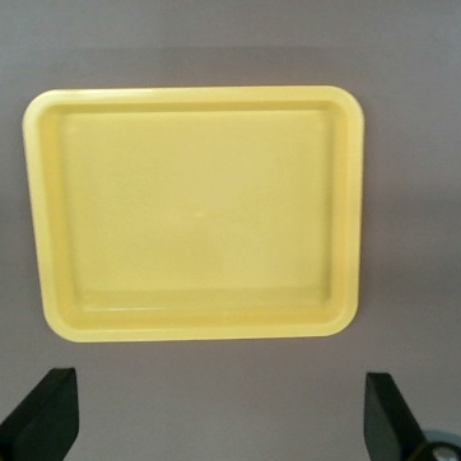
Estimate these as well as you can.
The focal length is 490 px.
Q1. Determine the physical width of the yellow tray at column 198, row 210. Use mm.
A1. ~333 mm

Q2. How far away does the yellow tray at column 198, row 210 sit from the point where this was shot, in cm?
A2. ~52.9 cm

